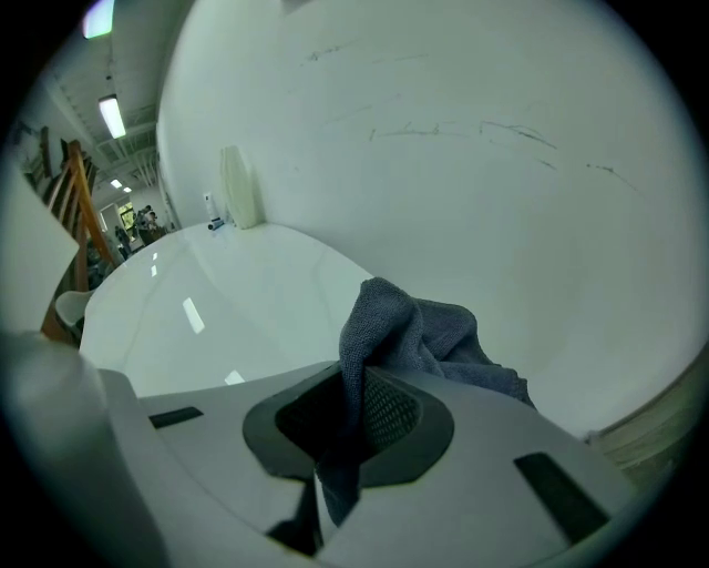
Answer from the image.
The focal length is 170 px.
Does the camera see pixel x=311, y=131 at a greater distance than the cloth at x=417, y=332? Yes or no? yes
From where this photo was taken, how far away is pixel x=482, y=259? Along the camera's viewing axis, pixel x=482, y=259 is 18.5 centimeters out.
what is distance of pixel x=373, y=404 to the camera The z-distance from the camera to pixel x=373, y=404 is 8.4 centimeters.
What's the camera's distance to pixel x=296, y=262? From where the picture was taken, pixel x=296, y=262 is about 24.6 centimeters away.
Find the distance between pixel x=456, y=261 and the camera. The camera sees pixel x=456, y=261 at a depth of 20.7 centimeters.
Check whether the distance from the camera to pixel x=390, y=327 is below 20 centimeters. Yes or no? yes
